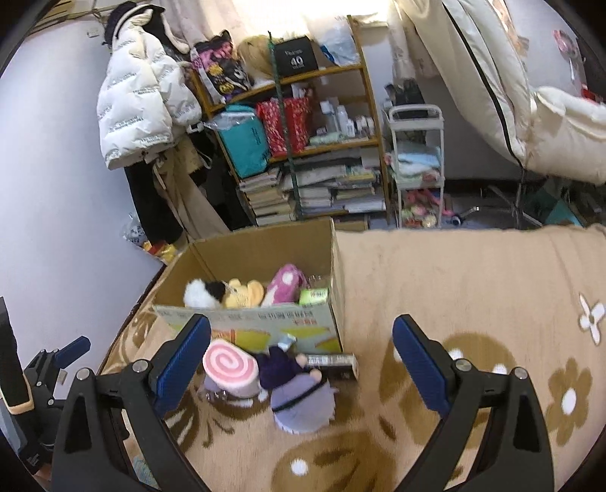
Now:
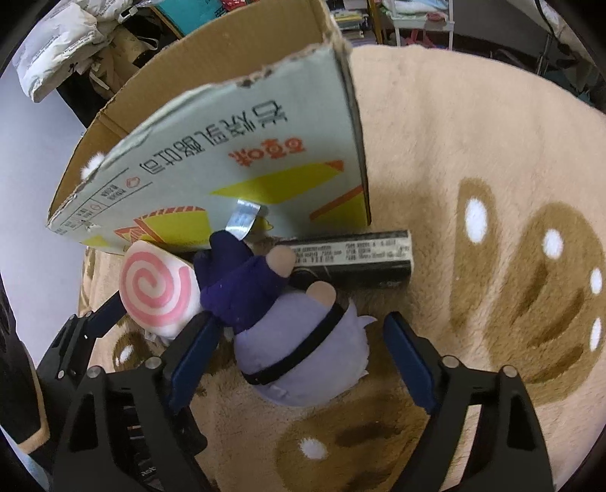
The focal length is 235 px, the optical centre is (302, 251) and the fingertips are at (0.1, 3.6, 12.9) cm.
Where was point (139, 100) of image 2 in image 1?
[222, 249]
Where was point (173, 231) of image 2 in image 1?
[246, 340]
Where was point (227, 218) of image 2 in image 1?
[279, 340]
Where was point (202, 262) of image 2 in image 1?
[262, 358]
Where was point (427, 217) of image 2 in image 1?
[371, 349]
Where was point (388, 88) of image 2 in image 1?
[369, 273]
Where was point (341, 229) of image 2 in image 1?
[328, 353]
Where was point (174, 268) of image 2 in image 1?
[245, 357]
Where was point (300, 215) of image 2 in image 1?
[311, 344]
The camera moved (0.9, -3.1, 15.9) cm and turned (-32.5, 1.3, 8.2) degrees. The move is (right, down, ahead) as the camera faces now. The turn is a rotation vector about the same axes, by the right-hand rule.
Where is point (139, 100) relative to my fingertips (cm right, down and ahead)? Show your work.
Match in image 1: (222, 249)
Lens distortion: too large to triangulate
Estimated depth: about 15.1 cm
Right of the camera: about -16.0 cm
Down from the camera: about -14.9 cm
Offset = (right, down, depth) - fingertips = (-16.0, -14.9, 15.1) - (0.1, 3.6, 12.9) = (-16.1, -18.5, 2.2) cm
Is that point where the fingertips would close? no
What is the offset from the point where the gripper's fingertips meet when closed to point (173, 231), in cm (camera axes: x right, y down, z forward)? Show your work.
Match in image 1: (246, 340)
Lens distortion: too large to triangulate
Estimated depth: about 12.7 cm
Right of the camera: about -7.8 cm
Down from the camera: about -1.3 cm
Offset = (right, down, depth) - fingertips = (-7.8, -1.3, 12.7) - (0.1, 3.6, 12.9) = (-7.9, -4.9, -0.2) cm
Is that point where the fingertips would close? no
